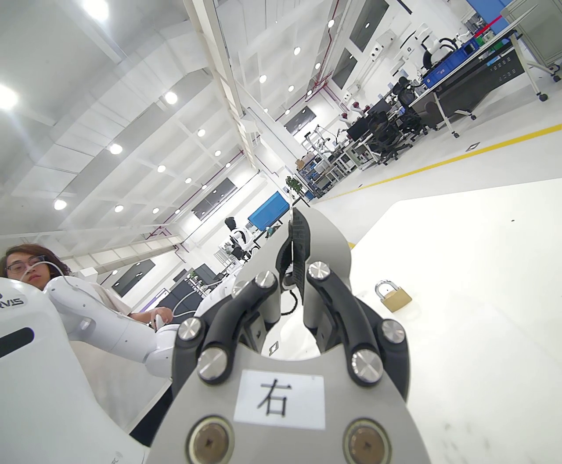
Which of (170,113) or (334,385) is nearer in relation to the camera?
(334,385)

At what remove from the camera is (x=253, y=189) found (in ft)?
24.097

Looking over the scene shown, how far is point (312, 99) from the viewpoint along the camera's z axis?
703.4 centimetres

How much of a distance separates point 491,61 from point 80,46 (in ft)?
17.128

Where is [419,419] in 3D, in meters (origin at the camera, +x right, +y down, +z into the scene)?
(0.149, 0.224, 0.214)

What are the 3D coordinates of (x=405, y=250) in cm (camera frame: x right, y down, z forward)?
(27.5, 6.9, 47.5)

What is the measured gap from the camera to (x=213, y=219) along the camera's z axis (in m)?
7.235

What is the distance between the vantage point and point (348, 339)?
0.245 feet

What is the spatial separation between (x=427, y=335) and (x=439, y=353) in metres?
0.033

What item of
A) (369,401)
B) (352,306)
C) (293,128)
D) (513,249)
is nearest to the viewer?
(369,401)

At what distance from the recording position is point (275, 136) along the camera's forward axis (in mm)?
5784

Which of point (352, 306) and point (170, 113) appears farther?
point (170, 113)

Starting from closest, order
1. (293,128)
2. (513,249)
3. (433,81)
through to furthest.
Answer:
(513,249) → (433,81) → (293,128)

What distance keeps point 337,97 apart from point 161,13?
5.711 m

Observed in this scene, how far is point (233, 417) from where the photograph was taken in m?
0.057

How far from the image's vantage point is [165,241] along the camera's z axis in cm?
717.5

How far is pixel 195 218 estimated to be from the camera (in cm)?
730.3

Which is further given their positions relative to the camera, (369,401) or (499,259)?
(499,259)

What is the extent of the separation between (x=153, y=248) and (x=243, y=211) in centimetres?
335.2

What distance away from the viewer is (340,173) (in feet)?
21.765

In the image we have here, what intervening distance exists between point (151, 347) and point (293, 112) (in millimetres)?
7615

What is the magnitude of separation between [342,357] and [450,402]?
0.251m

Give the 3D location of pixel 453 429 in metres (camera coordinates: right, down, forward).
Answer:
(0.166, 0.209, 0.182)
